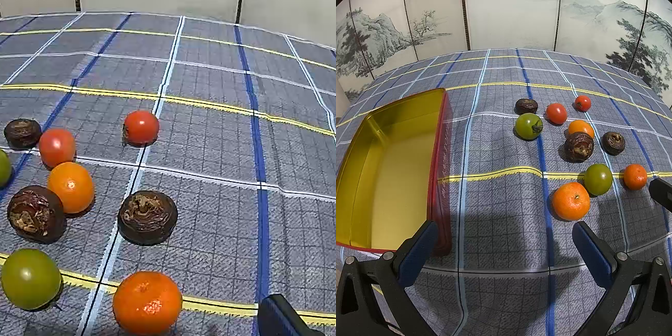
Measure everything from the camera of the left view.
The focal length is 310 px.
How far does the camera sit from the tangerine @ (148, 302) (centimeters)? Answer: 16
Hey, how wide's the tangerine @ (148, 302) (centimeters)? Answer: 4
